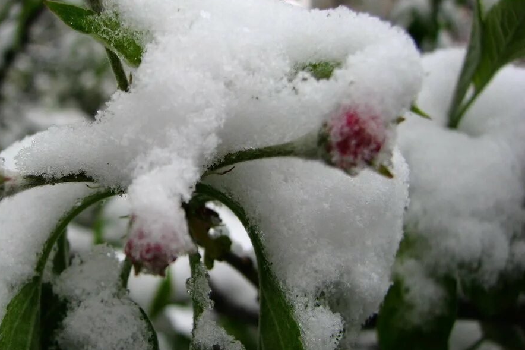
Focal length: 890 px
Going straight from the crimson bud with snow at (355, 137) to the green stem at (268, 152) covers 1.9 cm.
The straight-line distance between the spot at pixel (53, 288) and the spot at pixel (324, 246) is 5.3 cm.
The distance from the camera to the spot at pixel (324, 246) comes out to 16.3 cm.
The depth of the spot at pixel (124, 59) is 15.3 cm.
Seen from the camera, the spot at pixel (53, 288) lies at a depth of 17.5 cm.
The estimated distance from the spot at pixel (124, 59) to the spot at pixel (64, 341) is 5.5 cm.
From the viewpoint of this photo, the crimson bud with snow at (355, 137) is 12.8 cm away.
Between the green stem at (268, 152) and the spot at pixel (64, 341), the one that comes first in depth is the green stem at (268, 152).
